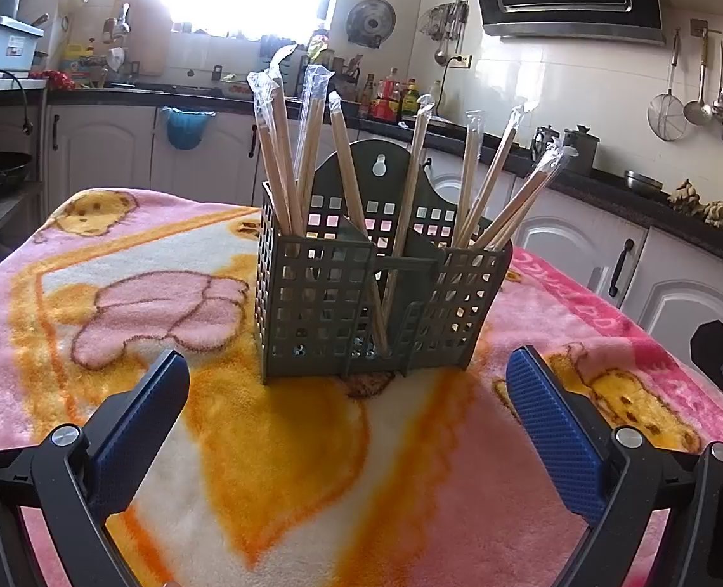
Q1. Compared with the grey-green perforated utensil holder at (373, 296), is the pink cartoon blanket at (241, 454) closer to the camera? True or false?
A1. True.

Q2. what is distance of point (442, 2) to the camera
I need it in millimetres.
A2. 1737 millimetres.

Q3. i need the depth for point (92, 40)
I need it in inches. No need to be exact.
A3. 47 inches.

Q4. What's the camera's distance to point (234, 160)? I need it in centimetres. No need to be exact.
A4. 134 centimetres.

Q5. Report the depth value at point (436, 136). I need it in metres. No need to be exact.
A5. 1.13 metres.

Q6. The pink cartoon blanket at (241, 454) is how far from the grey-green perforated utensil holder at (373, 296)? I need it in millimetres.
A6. 131 millimetres.

